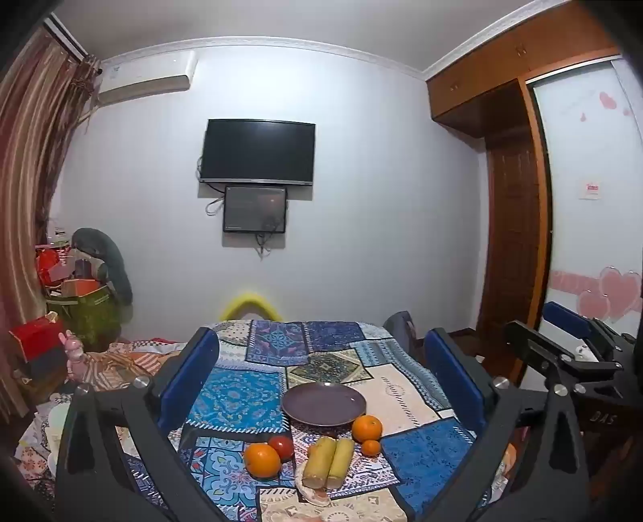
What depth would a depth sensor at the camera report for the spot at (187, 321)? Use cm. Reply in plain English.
Close to 147.4 cm.

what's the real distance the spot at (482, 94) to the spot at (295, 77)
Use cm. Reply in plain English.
Around 137.7 cm, point to point.

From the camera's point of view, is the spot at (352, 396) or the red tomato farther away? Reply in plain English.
The spot at (352, 396) is the more distant one.

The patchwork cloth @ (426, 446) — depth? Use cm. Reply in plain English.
It's about 35.7 cm away.

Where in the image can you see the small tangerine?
(371, 448)

